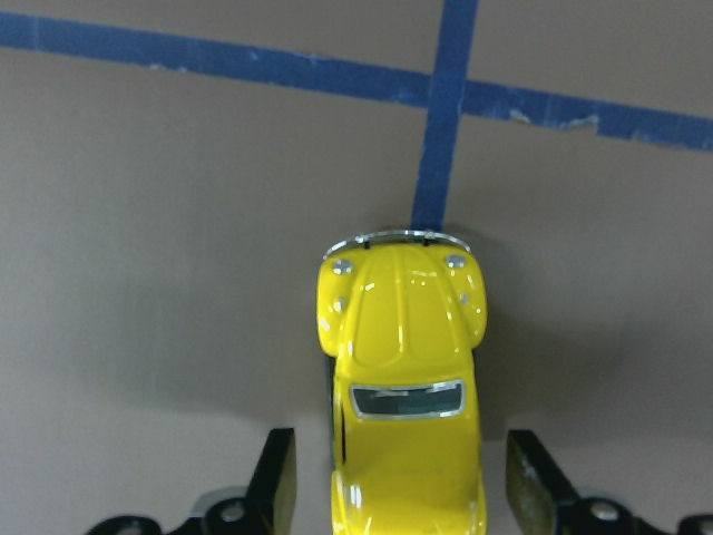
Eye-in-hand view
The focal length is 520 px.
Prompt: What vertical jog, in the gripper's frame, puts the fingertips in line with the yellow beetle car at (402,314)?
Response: Offset is 4.8 centimeters up.

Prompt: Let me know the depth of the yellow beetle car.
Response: Estimated at 13.5 centimeters.

